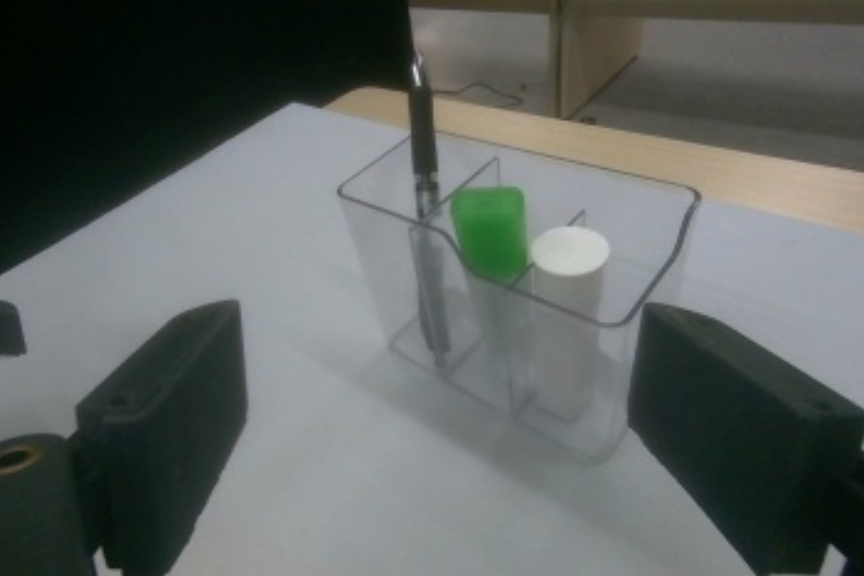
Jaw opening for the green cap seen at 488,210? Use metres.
Roughly 0.02 m.
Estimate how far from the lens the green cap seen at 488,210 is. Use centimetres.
Roughly 17 cm.
